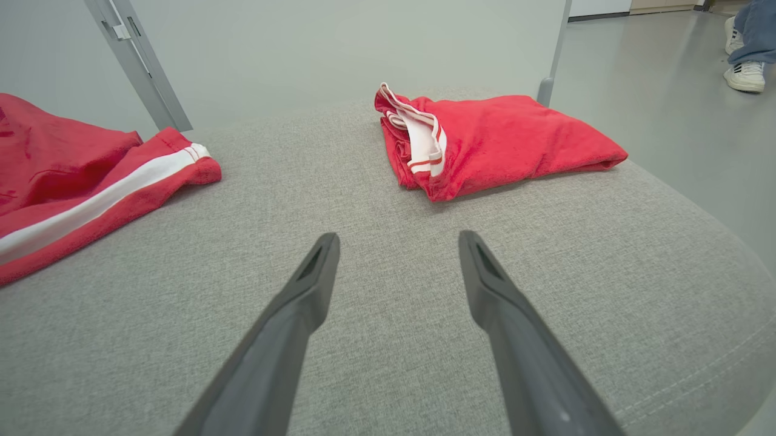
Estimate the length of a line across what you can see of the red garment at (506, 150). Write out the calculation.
Actual size ≈ 22.5 cm
Edges: (385, 140), (620, 161)
Apparent size = √((620 - 385)² + (161 - 140)²) = 236 px
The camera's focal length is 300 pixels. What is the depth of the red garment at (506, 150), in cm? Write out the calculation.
Depth = focal length · actual size / apparent size = 300 · 22.5 / 236 = 28.6 cm
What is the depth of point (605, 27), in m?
2.83
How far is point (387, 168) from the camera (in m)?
0.29
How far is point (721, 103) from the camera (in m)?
1.54
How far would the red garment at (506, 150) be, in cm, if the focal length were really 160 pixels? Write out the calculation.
Depth = focal length · actual size / apparent size = 160 · 22.5 / 236 = 15.3 cm
